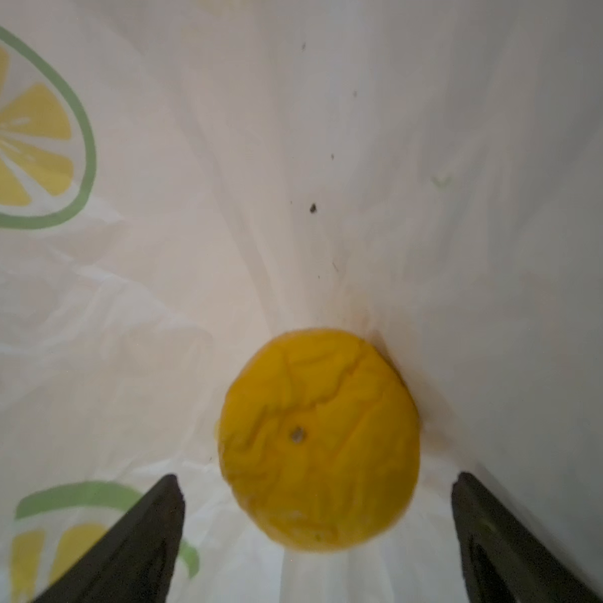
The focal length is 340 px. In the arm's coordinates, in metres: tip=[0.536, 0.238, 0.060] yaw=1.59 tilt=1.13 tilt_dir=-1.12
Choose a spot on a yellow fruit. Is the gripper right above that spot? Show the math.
Yellow fruit: at (317, 438)
Going straight down, the gripper lands at: (316, 485)
Error right in the image ≈ -0.006 m
Error up in the image ≈ 0.015 m
Image right, in the arm's axes = (cos(yaw), sin(yaw)) = (cos(1.59), sin(1.59)) = (-0.019, 1.000)
Image up, in the arm's axes = (-sin(yaw), cos(yaw)) = (-1.000, -0.019)
Move = error right · image right + error up · image up = -0.006 · (-0.019, 1.000) + 0.015 · (-1.000, -0.019) = (-0.015, -0.006) m
New position = tip + move = (0.536, 0.238) + (-0.015, -0.006) = (0.521, 0.232) m
Distance to move = √((-0.015)² + (-0.006)²) = 0.016 m
Lined up (within 0.02 m)? 0.016 < 0.02, so yes
